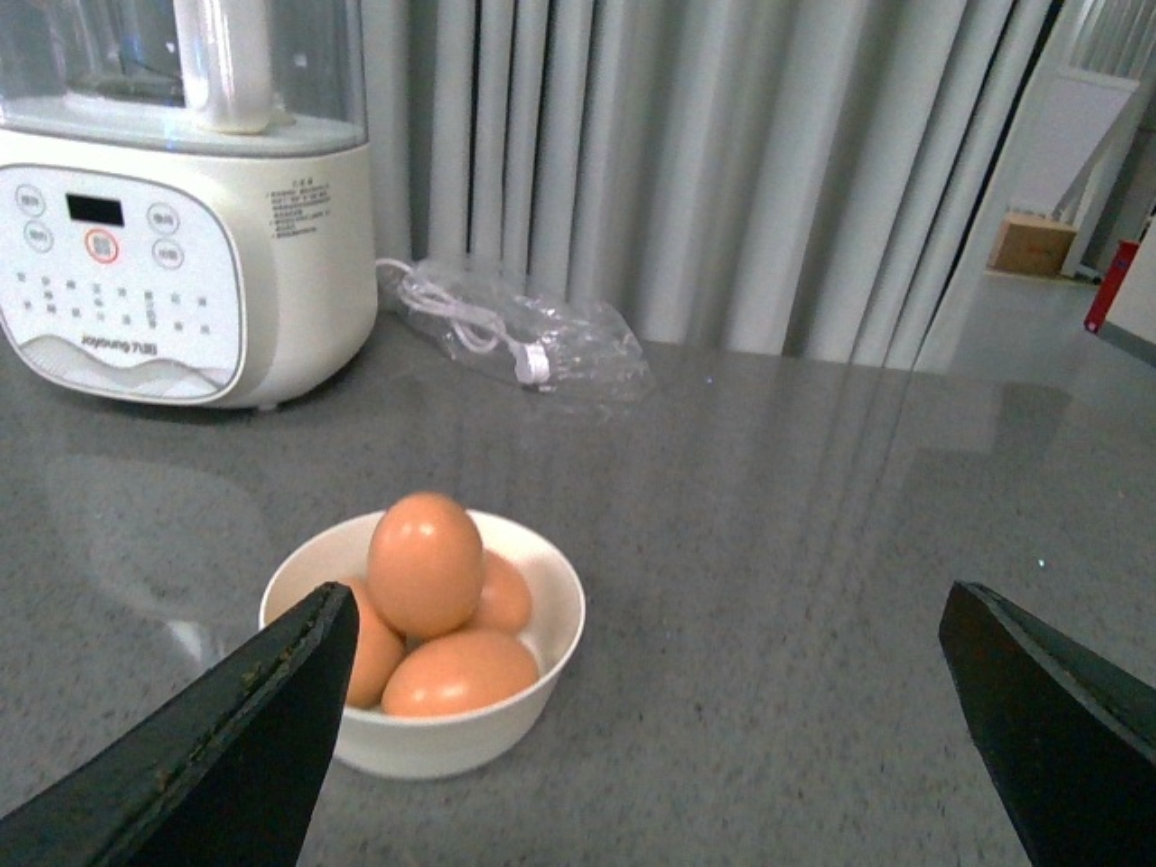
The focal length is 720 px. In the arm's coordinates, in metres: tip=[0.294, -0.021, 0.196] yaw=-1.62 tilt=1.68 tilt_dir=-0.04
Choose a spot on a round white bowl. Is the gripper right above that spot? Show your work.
Round white bowl: pixel (454, 734)
Where the gripper would land: below the image
Gap right in the image ≈ -0.037 m
Gap up in the image ≈ 0.088 m
Image right, in the arm's axes = (cos(yaw), sin(yaw)) = (cos(-1.62), sin(-1.62)) = (-0.049, -0.999)
Image up, in the arm's axes = (-sin(yaw), cos(yaw)) = (0.999, -0.049)
Move = gap right · image right + gap up · image up = -0.037 · (-0.049, -0.999) + 0.088 · (0.999, -0.049) = (0.090, 0.033) m
New position = tip + move = (0.294, -0.021) + (0.090, 0.033) = (0.384, 0.012) m
Distance to move = √(0.090² + 0.033²) = 0.096 m
Lined up (within 0.02 m)? 0.096 ≥ 0.02, so no
